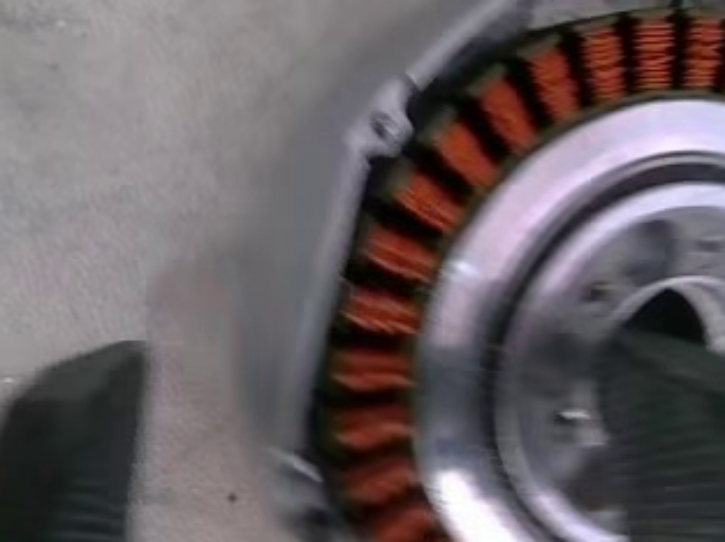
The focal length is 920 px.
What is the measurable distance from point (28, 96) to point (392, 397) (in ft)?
0.183

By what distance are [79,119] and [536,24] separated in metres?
0.055

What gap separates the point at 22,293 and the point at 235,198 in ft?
0.095

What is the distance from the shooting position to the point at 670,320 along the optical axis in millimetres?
111

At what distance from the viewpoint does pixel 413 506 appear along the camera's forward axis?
10.5 cm

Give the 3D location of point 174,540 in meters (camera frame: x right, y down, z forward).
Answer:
(-0.025, 0.036, 0.119)

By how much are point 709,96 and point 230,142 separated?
5.6 cm

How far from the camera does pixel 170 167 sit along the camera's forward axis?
0.113 m

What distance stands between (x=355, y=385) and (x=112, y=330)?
0.106ft

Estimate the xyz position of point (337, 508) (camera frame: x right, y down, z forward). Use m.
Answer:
(-0.003, 0.028, 0.106)

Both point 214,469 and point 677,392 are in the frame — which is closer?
point 677,392

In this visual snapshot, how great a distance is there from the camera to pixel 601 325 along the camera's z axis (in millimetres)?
108

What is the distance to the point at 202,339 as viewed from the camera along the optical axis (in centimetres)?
11.7

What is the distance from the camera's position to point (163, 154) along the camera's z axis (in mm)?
113

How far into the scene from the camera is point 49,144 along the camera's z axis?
0.108 meters

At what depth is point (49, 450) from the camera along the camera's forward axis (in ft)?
0.238

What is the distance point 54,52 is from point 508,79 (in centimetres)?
5.3

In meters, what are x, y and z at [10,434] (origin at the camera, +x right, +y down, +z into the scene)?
(-0.031, 0.014, 0.077)

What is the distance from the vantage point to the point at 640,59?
0.106 meters
